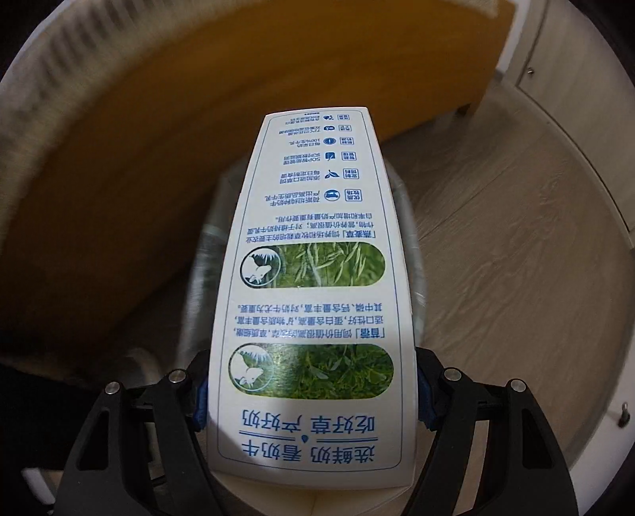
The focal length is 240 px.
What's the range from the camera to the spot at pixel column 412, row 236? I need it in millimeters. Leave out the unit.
249
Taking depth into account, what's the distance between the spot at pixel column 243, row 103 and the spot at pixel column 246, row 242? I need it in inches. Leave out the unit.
7.3
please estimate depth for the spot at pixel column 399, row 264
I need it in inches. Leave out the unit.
3.2
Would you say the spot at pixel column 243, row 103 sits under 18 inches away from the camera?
Yes
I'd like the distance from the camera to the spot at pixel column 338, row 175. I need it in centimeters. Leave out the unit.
10.3
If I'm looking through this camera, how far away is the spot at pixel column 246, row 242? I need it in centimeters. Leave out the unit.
9.2
